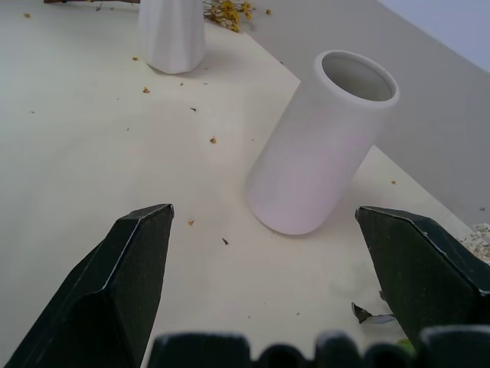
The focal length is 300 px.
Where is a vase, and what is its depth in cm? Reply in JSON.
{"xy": [339, 109], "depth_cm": 17.8}
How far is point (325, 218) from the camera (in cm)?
26.2
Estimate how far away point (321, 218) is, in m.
0.254
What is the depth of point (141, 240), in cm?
7.4
